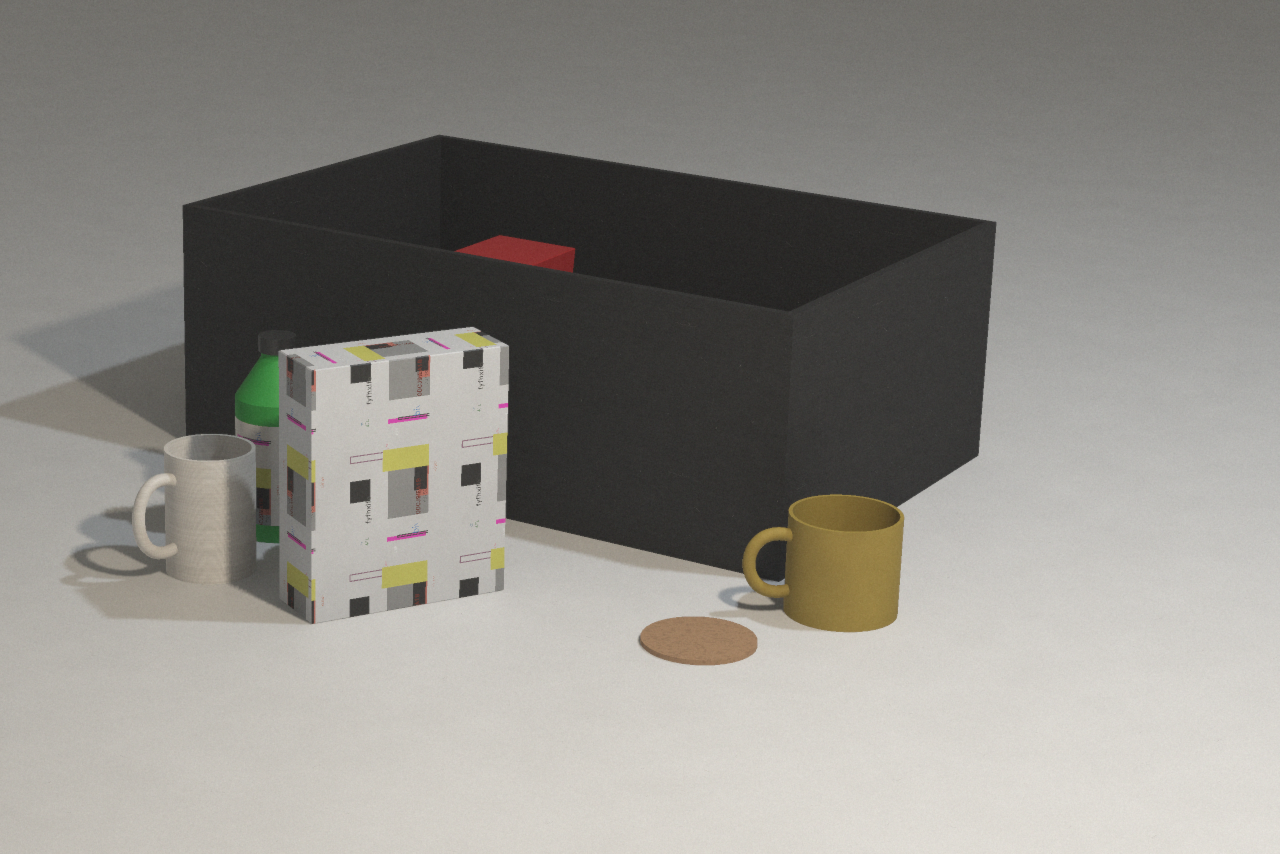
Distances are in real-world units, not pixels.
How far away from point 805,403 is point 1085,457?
0.455 meters

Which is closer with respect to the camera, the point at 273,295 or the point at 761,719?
the point at 761,719

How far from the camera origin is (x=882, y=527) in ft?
6.985

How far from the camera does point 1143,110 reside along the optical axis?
13.729 feet

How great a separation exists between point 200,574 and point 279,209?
49.1 centimetres

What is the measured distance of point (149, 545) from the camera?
82.92 inches

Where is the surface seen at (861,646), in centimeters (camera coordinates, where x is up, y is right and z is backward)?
(-16.5, 16.6, -205.3)

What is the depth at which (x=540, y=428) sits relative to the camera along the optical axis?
2257mm

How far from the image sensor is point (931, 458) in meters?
2.411

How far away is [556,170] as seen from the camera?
104.52 inches

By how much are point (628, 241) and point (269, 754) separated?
92.7 centimetres

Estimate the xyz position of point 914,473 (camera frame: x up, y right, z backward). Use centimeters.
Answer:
(-4.1, 23.9, -238.3)

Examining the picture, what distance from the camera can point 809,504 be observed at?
6.983 ft

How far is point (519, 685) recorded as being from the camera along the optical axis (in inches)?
77.09

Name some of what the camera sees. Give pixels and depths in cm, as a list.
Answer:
- box (392,472): 205.4 cm

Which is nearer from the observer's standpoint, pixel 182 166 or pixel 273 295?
pixel 273 295

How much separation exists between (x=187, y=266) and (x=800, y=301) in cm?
56.9

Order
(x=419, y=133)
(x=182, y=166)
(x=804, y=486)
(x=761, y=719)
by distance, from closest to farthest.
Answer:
(x=761, y=719) → (x=804, y=486) → (x=182, y=166) → (x=419, y=133)
